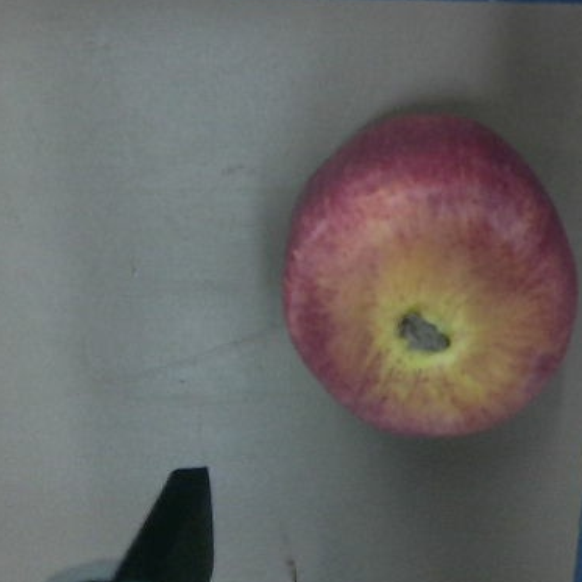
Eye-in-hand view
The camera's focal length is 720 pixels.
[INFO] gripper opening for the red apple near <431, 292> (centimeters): 6.9
